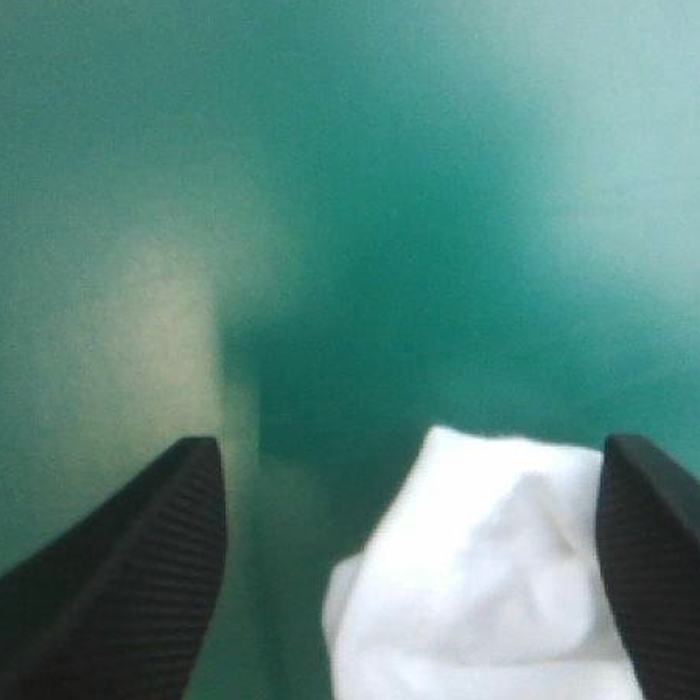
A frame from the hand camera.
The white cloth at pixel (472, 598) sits 2 centimeters from the gripper's fingertips.
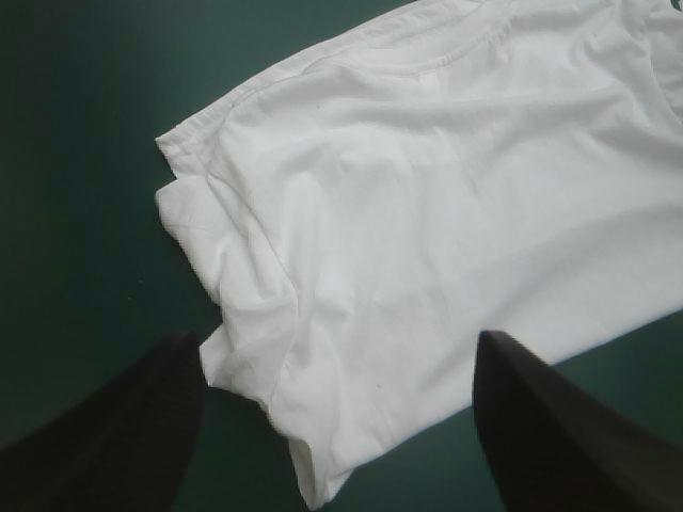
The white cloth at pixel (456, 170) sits 31 centimeters from the gripper's fingertips.
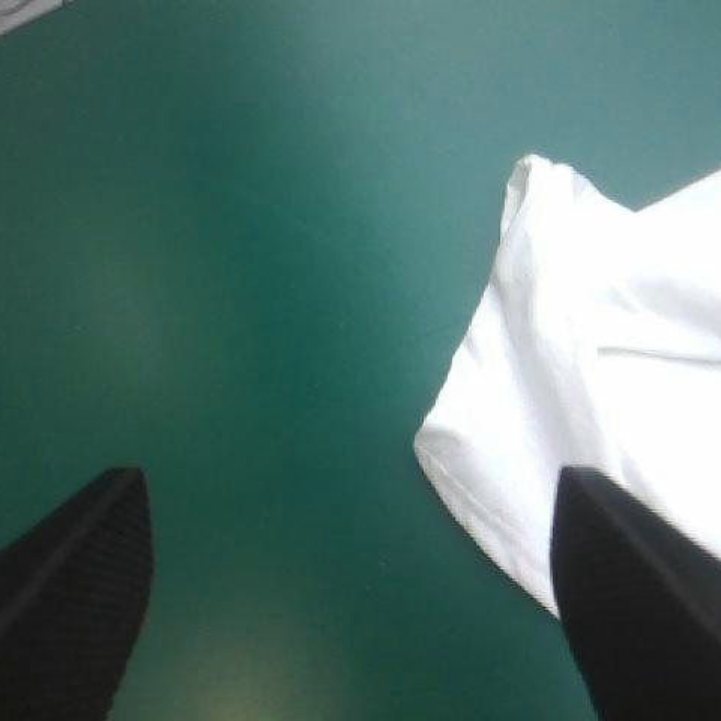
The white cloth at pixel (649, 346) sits 30 centimeters from the gripper's fingertips.
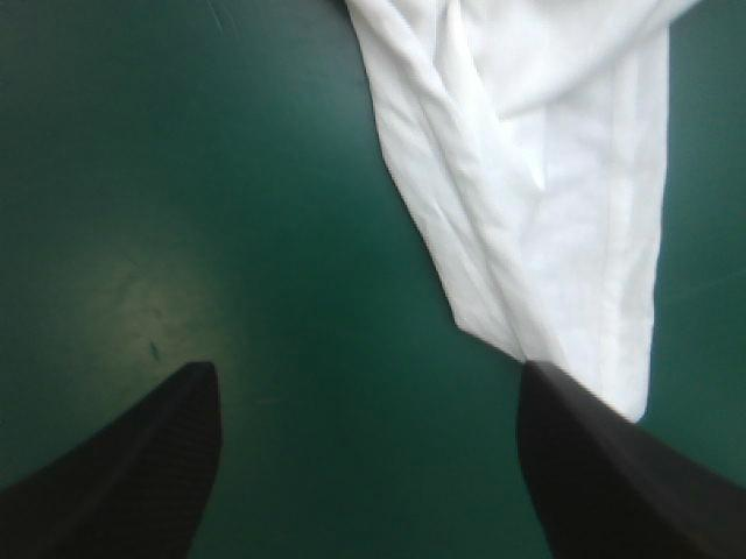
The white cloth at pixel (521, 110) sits 14 centimeters from the gripper's fingertips.
